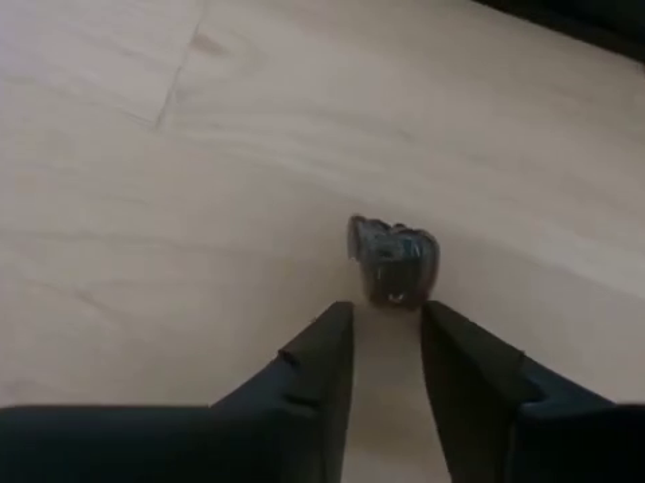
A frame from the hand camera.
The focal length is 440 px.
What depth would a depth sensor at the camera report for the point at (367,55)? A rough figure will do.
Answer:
Around 12 cm
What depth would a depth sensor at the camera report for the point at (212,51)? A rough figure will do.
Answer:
Around 12 cm
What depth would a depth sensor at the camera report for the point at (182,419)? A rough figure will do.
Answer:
Around 4 cm
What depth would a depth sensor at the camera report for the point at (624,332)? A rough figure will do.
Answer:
Around 11 cm
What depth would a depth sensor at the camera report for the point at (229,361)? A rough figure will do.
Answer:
Around 11 cm
